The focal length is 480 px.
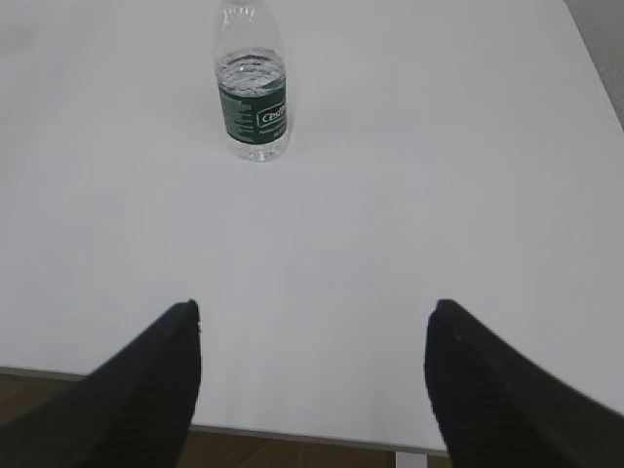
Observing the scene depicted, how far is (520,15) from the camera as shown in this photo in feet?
2.063

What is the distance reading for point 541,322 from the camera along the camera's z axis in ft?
1.189

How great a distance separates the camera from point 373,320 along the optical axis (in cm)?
36.1

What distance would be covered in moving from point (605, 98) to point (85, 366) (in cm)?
56.4

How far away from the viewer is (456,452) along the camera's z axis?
95mm

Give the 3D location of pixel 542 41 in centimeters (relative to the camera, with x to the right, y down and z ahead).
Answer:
(28.1, -21.5, 59.3)

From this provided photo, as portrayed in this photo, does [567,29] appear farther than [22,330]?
Yes

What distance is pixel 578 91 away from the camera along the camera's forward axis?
53.3 cm

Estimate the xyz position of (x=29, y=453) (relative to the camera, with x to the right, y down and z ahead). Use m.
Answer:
(-0.037, 0.031, 0.062)

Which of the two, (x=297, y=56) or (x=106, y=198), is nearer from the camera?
(x=106, y=198)

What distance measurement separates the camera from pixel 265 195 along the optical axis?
43.8 centimetres

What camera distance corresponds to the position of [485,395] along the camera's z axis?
0.282ft

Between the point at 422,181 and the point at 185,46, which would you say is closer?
the point at 422,181

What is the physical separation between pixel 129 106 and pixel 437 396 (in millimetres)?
485

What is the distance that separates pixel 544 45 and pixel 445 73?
141 millimetres

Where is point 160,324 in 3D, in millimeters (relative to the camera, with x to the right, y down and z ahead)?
(-32, 23, 100)

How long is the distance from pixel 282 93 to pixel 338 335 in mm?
210

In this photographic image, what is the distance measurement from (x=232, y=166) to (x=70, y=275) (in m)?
0.168

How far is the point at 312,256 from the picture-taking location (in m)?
0.396

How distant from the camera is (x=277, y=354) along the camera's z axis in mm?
343

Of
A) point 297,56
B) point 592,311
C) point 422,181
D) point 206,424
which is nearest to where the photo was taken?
point 206,424

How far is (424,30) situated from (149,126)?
35.7cm

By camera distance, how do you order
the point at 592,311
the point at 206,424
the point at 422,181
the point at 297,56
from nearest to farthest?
the point at 206,424 < the point at 592,311 < the point at 422,181 < the point at 297,56
